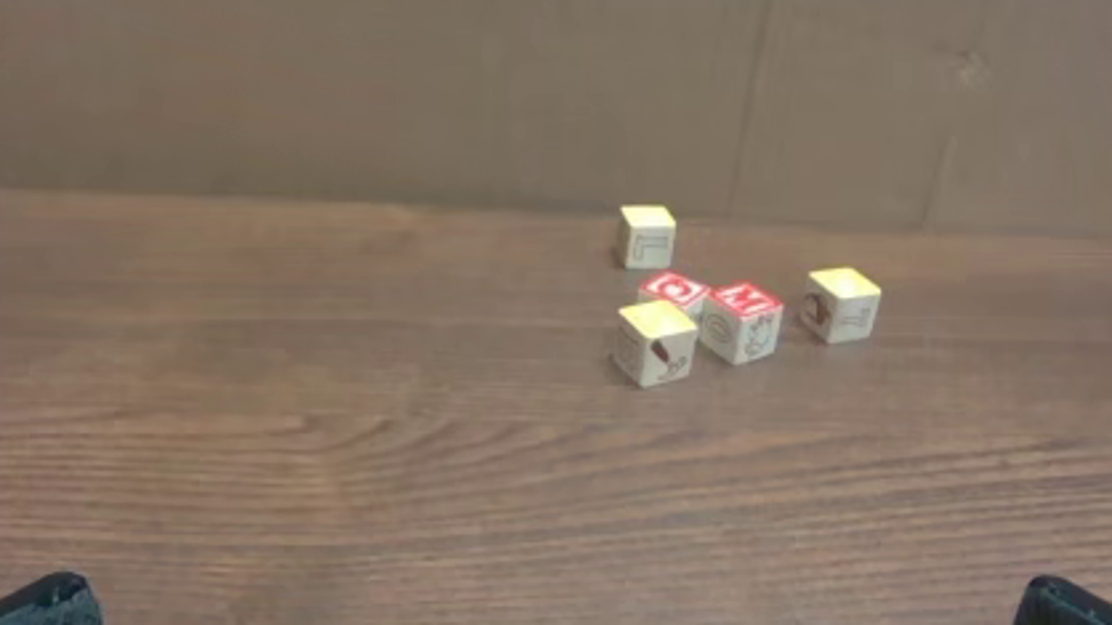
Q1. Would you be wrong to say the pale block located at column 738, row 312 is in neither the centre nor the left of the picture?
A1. no

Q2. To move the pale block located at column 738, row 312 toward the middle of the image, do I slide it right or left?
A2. left

